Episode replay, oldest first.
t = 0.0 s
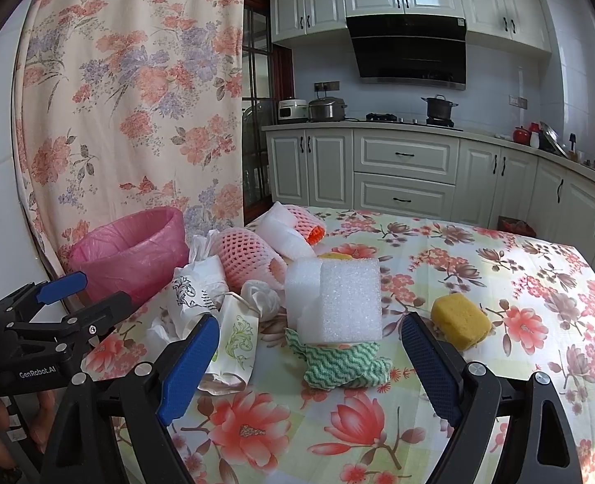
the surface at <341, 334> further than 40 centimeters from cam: No
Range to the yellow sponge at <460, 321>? The estimated depth of the yellow sponge at <460, 321> from the camera is 21.2 centimeters.
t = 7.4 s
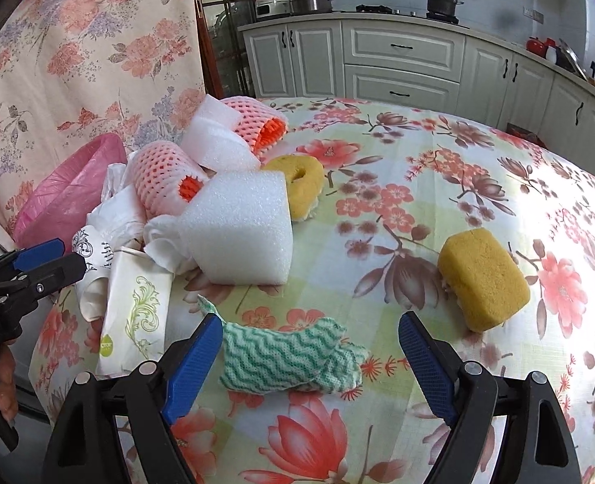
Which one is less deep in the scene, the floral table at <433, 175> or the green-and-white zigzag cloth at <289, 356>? Of the two, the floral table at <433, 175> and the green-and-white zigzag cloth at <289, 356>, the one nearest the camera is the green-and-white zigzag cloth.
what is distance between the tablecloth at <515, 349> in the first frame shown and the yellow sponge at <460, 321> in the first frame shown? The segment joining the tablecloth at <515, 349> in the first frame shown and the yellow sponge at <460, 321> in the first frame shown has a length of 9.5 centimeters.
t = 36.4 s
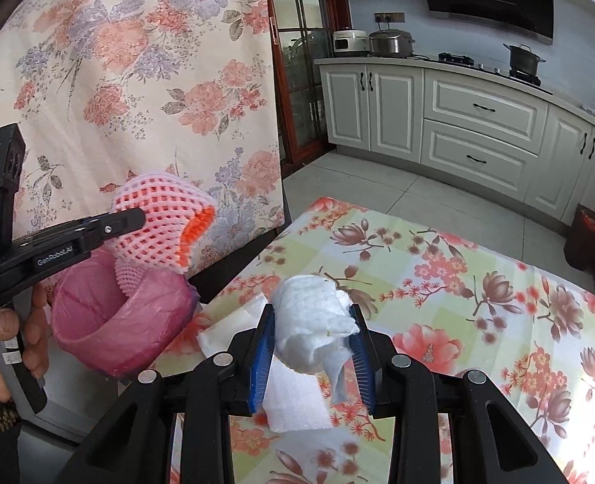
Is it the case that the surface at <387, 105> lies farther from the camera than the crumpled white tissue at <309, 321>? Yes
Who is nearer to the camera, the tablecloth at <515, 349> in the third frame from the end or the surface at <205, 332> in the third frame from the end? From the camera's viewpoint, the closer of the tablecloth at <515, 349> in the third frame from the end and the surface at <205, 332> in the third frame from the end is the surface at <205, 332> in the third frame from the end.
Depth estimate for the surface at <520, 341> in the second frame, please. In camera coordinates, the surface at <520, 341> in the second frame has a depth of 11.8 centimeters.
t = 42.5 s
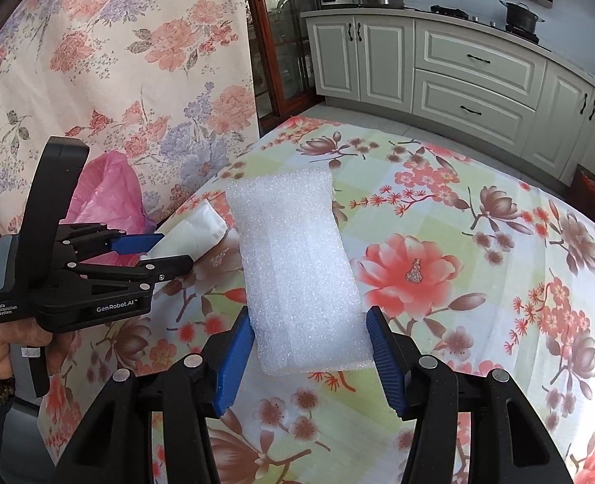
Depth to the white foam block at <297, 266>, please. The white foam block at <297, 266> appears at a camera distance of 11.6 centimeters.
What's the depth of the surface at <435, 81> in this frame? The surface at <435, 81> lies at roughly 106.2 centimeters from the camera.
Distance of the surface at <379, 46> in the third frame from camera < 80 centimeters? No
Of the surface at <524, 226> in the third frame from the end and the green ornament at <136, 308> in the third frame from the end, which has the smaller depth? The nearer to the camera, of the surface at <524, 226> in the third frame from the end and the green ornament at <136, 308> in the third frame from the end, is the green ornament at <136, 308> in the third frame from the end.
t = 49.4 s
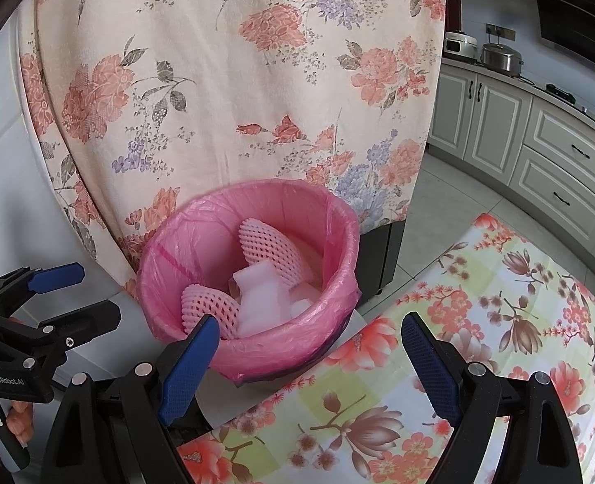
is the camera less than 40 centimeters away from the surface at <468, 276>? Yes
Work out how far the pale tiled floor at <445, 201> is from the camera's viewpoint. In this image, the depth of the pale tiled floor at <445, 201> is roughly 130.7 centimeters.
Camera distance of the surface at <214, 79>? The surface at <214, 79> sits 26.0 centimeters from the camera.
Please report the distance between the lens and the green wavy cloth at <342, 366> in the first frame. Along the camera's viewing axis, the green wavy cloth at <342, 366> in the first frame is 19.4 centimeters out.
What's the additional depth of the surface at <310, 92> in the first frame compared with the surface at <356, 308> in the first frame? Seen from the camera, the surface at <310, 92> in the first frame lies further off than the surface at <356, 308> in the first frame by about 197.4 centimeters.
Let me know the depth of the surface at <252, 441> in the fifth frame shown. The estimated depth of the surface at <252, 441> in the fifth frame shown from the camera is 18.1 centimeters.
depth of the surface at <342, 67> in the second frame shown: As far as I can tell, the surface at <342, 67> in the second frame shown is 133.8 centimeters from the camera.
